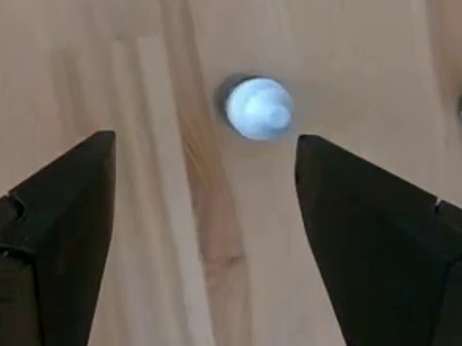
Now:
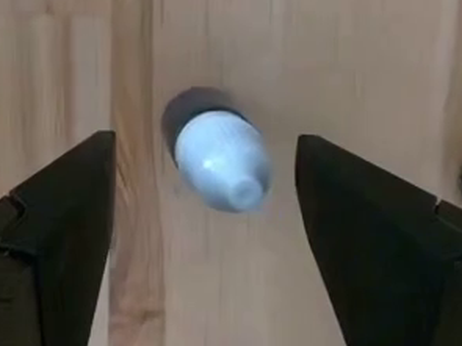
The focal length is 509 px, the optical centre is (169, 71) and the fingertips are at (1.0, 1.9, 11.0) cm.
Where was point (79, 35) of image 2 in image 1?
[143, 51]
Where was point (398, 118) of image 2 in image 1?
[395, 69]
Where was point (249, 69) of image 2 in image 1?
[272, 54]
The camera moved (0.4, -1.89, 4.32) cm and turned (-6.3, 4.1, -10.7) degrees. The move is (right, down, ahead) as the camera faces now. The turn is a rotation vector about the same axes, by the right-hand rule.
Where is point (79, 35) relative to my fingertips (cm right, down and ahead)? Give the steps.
Same point in image 1: (143, 51)
Lens distortion: small
With the camera's turn undone = (143, 51) rotated by (6.3, -4.1, 10.7) degrees = (115, -14)
Shift in y = -14 - 35 = -49 px
Pixels from centre = -14 - 71 = -85 px
Depth = (focal length * move down - pixels from centre * move ahead) / shift = (509 * (-1.89) - (-85) * 4.32) / (-49) = (-962.01 - (-367.2)) / (-49) = -594.81 / (-49) = 12.1 cm
Right of the camera = (x - centre x) * depth / focal length = (79 - 169) * 12.1 / 509 = -2.1 cm
Down from the camera = (y - centre y) * depth / focal length = (35 - 71) * 12.1 / 509 = -0.9 cm
Offset = (right, down, depth) - fingertips = (-2.1, -0.9, 12.1) - (1.0, 1.9, 11.0) = (-3.1, -2.8, 1.1) cm
Between the fingers? no
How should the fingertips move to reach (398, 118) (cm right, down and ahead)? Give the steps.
Same point in image 1: (395, 69)
Lens distortion: small
With the camera's turn undone = (395, 69) rotated by (6.3, -4.1, 10.7) degrees = (355, 52)
Shift in y = 52 - 118 = -66 px
Pixels from centre = 52 - 71 = -19 px
Depth = (focal length * move down - pixels from centre * move ahead) / shift = (509 * (-1.89) - (-19) * 4.32) / (-66) = (-962.01 - (-82.08)) / (-66) = -879.93 / (-66) = 13.3 cm
Right of the camera = (x - centre x) * depth / focal length = (398 - 169) * 13.3 / 509 = 6.0 cm
Down from the camera = (y - centre y) * depth / focal length = (118 - 71) * 13.3 / 509 = 1.2 cm
Offset = (right, down, depth) - fingertips = (6.0, 1.2, 13.3) - (1.0, 1.9, 11.0) = (5.0, -0.7, 2.3) cm
Between the fingers? no
